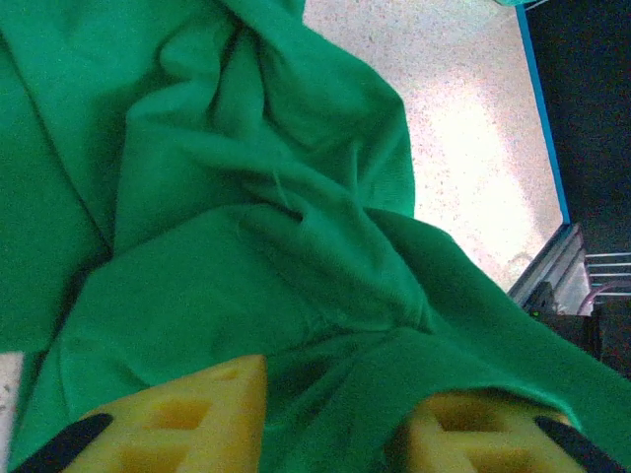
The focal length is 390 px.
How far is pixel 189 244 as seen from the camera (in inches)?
5.79

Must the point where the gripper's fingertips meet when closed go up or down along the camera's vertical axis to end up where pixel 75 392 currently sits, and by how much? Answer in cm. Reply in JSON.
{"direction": "down", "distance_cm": 2.1}

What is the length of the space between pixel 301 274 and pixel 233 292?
0.095 feet

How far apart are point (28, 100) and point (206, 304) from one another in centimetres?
9.1

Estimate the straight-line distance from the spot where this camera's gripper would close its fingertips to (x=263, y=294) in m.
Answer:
0.065

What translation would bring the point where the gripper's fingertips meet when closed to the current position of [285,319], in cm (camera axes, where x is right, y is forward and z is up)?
(-1.3, 5.9, 0.1)

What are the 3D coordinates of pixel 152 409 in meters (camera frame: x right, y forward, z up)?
(-0.029, 0.067, -0.030)

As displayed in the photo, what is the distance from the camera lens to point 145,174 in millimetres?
143

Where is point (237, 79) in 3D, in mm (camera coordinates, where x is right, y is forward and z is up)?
(-37, 178, 73)

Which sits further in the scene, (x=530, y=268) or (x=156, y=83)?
(x=530, y=268)

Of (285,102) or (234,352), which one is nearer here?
(234,352)

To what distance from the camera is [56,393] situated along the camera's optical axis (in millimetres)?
133

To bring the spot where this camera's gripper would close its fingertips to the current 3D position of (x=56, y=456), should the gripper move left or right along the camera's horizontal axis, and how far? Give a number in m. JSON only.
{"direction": "left", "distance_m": 0.038}

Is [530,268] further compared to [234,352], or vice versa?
[530,268]

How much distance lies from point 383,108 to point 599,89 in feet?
1.838

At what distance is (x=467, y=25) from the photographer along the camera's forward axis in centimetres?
44.3

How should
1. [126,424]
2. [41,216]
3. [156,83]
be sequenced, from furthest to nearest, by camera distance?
1. [156,83]
2. [41,216]
3. [126,424]

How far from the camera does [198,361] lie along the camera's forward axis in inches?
5.48

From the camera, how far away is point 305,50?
167 millimetres

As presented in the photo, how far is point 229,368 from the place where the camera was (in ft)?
0.269

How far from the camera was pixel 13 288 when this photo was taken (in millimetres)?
129

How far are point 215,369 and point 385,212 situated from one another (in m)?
0.132

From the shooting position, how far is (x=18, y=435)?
0.440ft

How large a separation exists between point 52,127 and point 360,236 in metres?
0.121

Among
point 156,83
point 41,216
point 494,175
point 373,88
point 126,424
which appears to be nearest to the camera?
point 126,424

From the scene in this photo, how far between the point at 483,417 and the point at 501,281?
40.9 centimetres

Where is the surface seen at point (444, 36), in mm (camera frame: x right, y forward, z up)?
(136, 401, 210)
